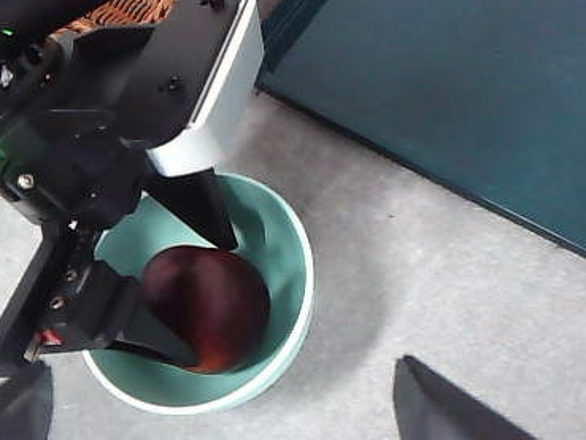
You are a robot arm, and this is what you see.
Please tell me the depth of the dark tray seen at 494,69 as seen from the camera. about 15.8in
Determine whether point 296,13 is positioned farther from the camera than point 64,270. Return a boolean. true
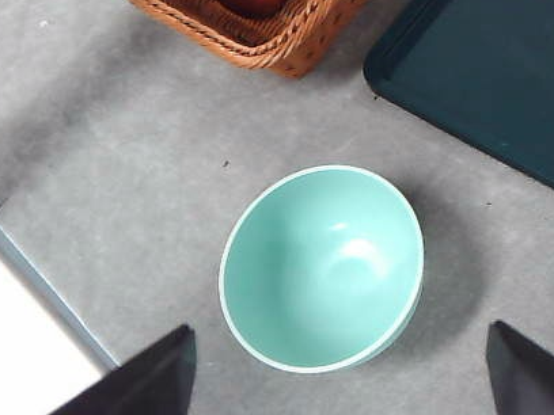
Please tell me the depth of the teal bowl seen at 322,266 as seen from the camera. about 15.3in
Determine whether point 403,258 is positioned farther from the camera than point 91,45. Return a boolean. false
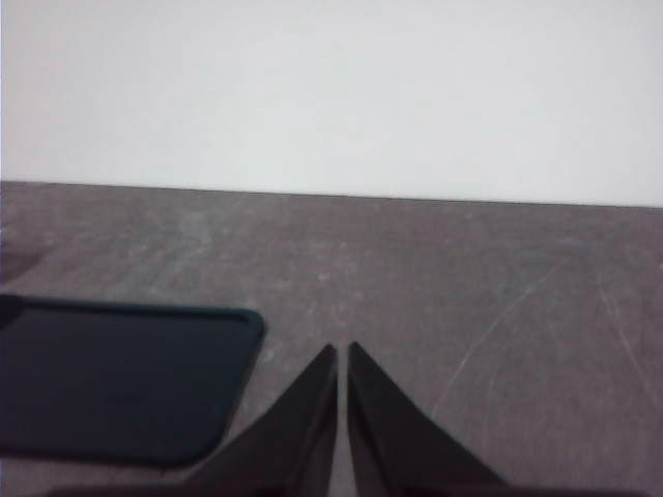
Please tell me the depth of the dark tray seen at 115,388 as seen from the camera. about 12.8in
Determine whether point 635,343 is positioned farther from the camera than point 305,260. Return a boolean. false
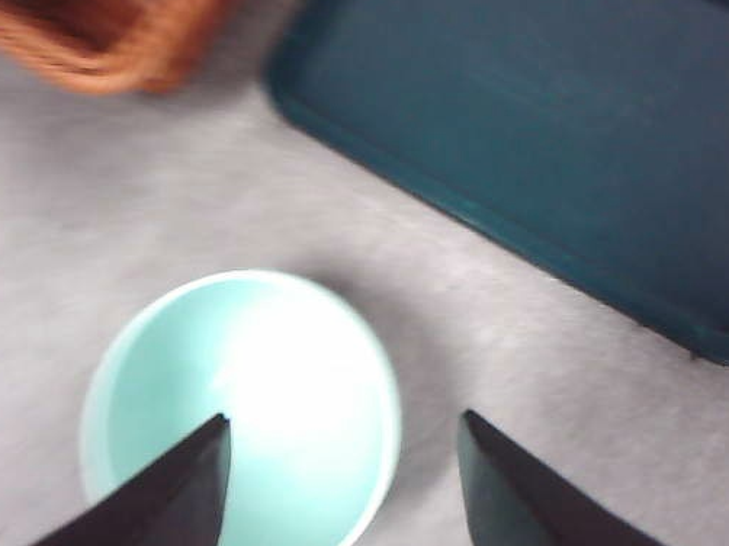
Please tell me the depth of point 153,44 as seen from the camera. about 11.1in
Determine whether point 22,267 is positioned farther from the camera than point 721,353. Return a boolean. true
